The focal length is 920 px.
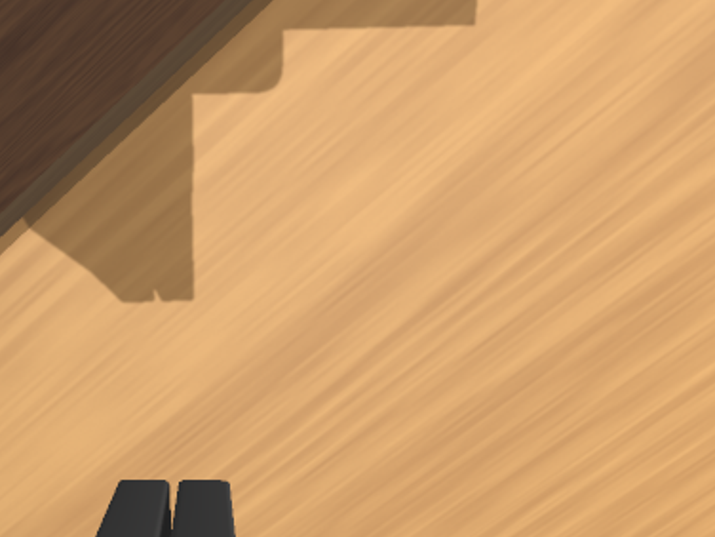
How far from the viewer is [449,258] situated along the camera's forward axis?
17.4 cm

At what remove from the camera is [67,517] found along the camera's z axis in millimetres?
185

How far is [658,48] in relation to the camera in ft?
0.540

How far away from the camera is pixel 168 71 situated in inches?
6.36

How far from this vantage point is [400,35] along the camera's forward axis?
6.15 inches

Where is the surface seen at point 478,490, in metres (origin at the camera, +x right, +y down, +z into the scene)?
(0.025, 0.047, 0.198)

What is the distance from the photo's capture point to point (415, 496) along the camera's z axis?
19.6cm

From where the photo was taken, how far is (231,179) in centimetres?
16.2

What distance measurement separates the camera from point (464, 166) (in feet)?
0.550

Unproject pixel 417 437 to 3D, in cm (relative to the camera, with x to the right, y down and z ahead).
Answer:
(1.2, 3.5, 19.0)

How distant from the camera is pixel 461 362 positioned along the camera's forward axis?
0.604ft
